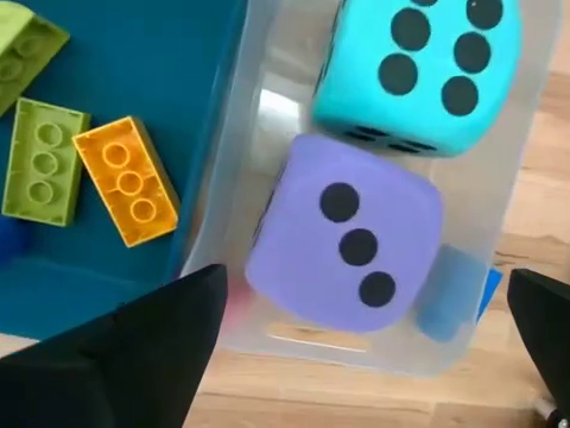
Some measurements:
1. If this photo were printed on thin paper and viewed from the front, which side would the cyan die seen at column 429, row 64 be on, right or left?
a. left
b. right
b.
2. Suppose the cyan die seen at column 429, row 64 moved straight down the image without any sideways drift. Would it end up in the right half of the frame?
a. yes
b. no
a.
